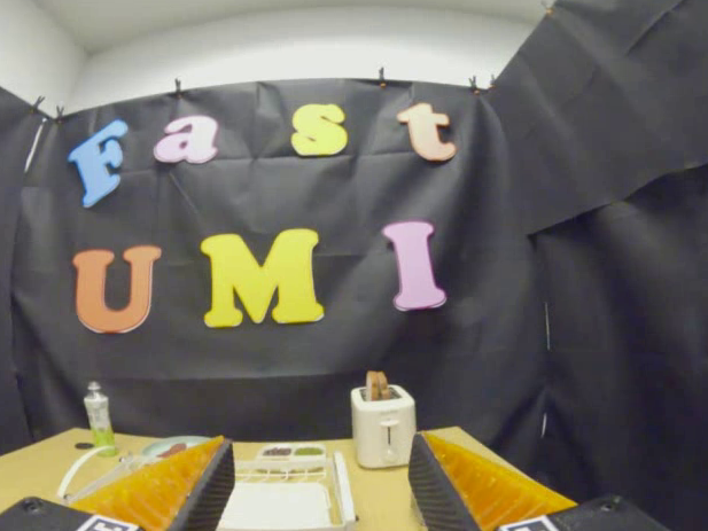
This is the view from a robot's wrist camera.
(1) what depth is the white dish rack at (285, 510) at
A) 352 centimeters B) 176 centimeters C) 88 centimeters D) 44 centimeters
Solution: D) 44 centimeters
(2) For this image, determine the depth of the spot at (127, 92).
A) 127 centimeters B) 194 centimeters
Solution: A) 127 centimeters
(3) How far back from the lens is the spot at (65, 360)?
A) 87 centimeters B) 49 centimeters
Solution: A) 87 centimeters
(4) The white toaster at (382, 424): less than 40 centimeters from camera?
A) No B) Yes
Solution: A) No
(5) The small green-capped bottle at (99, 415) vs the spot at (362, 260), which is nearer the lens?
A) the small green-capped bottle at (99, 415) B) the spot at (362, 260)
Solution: A) the small green-capped bottle at (99, 415)
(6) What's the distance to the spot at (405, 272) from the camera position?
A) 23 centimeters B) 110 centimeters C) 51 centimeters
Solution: B) 110 centimeters
